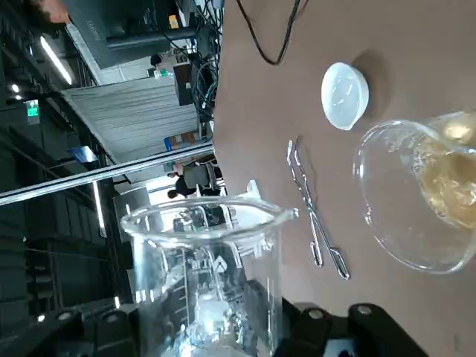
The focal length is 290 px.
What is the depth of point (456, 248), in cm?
17.2
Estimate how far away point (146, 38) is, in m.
1.012
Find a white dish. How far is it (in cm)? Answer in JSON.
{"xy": [344, 89], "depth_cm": 29.3}
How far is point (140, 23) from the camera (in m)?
1.017
